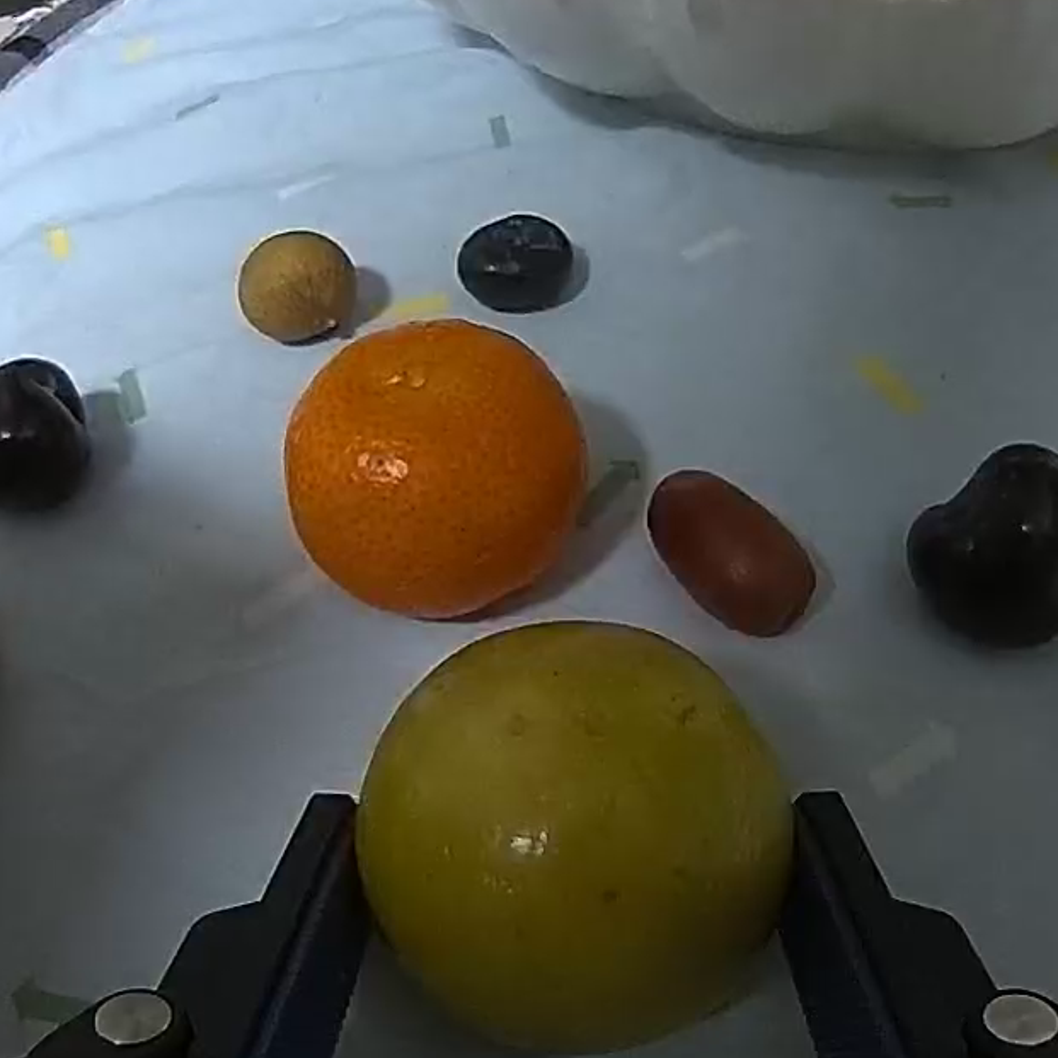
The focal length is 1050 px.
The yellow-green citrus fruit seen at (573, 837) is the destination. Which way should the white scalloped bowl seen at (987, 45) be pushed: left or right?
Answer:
Left
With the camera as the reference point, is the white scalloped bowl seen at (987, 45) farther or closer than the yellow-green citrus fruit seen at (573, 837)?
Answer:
Farther
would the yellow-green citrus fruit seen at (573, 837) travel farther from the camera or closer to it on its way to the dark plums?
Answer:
Farther
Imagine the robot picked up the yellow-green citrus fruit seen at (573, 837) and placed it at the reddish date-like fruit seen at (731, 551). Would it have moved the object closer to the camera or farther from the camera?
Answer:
Farther
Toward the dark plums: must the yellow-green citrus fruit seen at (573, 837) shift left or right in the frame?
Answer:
Right
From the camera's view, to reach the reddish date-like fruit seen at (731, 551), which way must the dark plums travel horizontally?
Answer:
Left
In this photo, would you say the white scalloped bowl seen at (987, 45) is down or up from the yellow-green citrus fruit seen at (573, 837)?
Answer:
Up
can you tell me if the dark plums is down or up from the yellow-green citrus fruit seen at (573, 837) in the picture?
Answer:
Up
